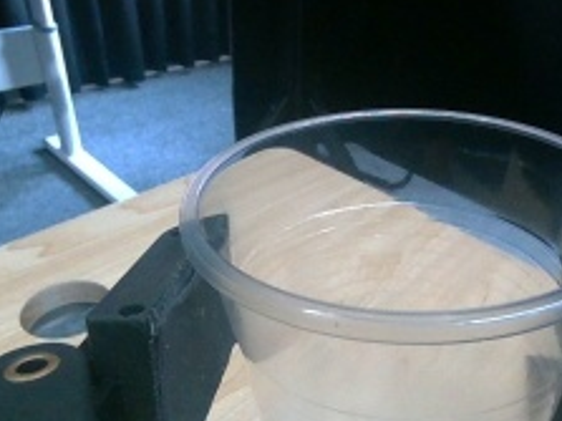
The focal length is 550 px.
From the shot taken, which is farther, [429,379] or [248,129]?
[248,129]

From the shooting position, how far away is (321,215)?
0.128m

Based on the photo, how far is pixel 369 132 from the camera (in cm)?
12.9

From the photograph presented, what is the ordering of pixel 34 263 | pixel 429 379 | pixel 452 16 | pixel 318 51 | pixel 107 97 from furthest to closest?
pixel 107 97
pixel 318 51
pixel 452 16
pixel 34 263
pixel 429 379

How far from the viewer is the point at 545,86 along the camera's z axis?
1.039 meters

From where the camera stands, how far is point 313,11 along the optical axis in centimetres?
127.6

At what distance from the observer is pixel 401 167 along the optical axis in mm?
133

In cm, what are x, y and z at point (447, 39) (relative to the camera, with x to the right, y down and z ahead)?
(36.7, -37.6, 118.2)

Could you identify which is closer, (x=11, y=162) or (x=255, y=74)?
(x=255, y=74)

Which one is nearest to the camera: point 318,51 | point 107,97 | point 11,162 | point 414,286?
point 414,286

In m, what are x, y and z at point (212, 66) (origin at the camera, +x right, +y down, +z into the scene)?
(-0.289, -0.629, 2.487)

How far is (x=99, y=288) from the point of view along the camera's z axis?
35.0 centimetres

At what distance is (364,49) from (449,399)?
139.1 centimetres

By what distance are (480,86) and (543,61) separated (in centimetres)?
14.6

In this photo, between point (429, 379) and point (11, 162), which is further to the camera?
point (11, 162)

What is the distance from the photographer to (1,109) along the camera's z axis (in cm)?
202.2

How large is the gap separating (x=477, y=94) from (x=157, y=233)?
3.150 ft

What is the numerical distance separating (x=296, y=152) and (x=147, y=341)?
0.187 ft

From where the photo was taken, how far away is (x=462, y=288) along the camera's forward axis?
0.130 meters

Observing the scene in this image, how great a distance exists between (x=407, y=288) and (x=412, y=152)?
0.118ft

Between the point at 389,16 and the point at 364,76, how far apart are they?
165 millimetres

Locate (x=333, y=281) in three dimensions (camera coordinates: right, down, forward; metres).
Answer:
(0.013, 0.018, 0.135)

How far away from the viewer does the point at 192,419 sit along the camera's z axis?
0.275 feet
